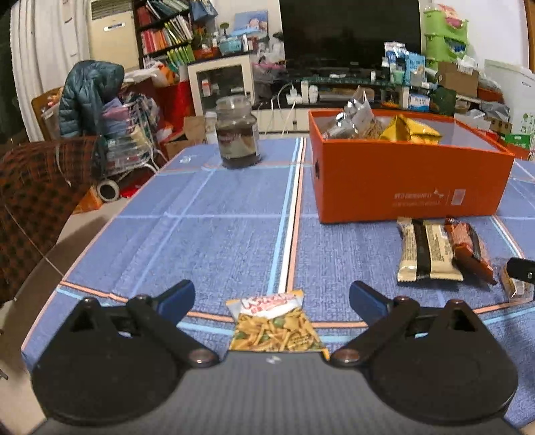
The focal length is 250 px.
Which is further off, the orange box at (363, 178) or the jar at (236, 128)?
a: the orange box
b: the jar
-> b
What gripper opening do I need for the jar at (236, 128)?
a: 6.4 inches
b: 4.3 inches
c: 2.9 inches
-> c
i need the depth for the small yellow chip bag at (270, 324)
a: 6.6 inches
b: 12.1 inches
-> a
